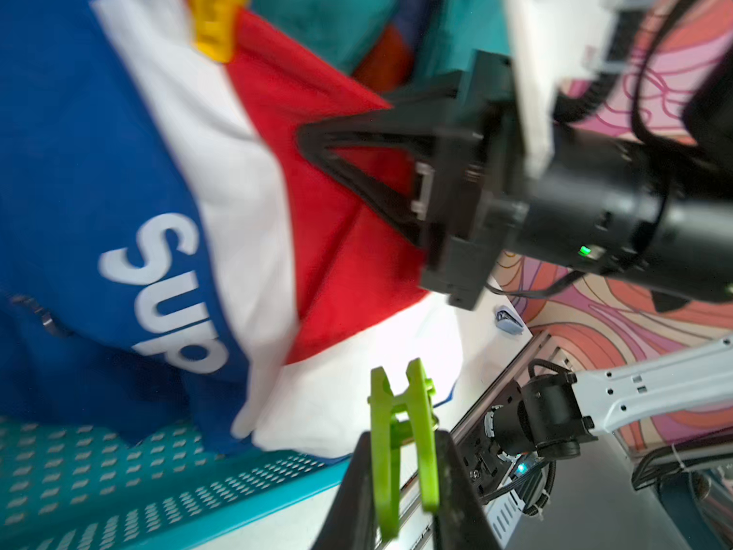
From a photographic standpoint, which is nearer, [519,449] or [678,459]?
[519,449]

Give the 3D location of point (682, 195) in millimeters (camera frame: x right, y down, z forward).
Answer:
(121, -28, 110)

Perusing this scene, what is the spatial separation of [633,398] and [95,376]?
19.26 inches

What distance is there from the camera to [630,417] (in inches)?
12.94

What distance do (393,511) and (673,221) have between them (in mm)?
137

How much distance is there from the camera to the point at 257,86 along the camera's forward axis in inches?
5.71

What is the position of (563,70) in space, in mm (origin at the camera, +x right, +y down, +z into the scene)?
(63, -62, 96)

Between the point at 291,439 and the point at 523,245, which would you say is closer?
the point at 523,245

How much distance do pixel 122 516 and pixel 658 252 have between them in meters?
0.339

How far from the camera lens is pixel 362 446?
7.6cm

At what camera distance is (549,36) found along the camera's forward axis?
8.8 centimetres

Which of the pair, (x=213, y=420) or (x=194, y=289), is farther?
(x=213, y=420)

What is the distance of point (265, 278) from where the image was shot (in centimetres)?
18.9

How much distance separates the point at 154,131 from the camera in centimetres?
15.7

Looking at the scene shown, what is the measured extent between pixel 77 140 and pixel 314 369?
143 millimetres

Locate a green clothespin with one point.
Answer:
[404,424]

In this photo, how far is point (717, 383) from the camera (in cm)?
28.9

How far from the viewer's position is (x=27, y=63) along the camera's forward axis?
0.435 feet
